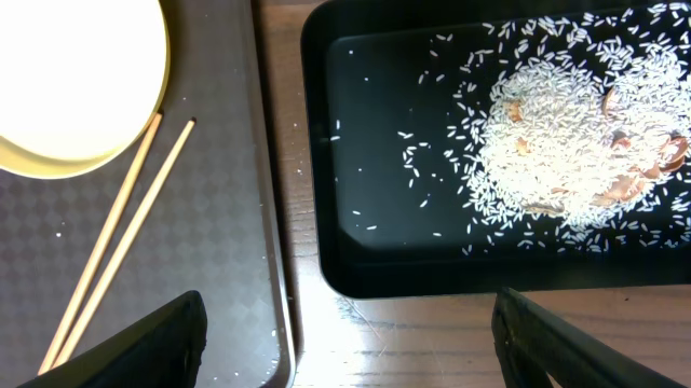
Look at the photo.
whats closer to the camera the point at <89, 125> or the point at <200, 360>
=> point at <200, 360>
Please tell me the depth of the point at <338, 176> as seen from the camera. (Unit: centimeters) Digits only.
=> 25.8
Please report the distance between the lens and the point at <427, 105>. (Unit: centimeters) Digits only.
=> 24.8
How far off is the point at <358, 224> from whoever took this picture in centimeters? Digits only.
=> 26.0
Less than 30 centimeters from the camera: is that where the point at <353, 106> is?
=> yep
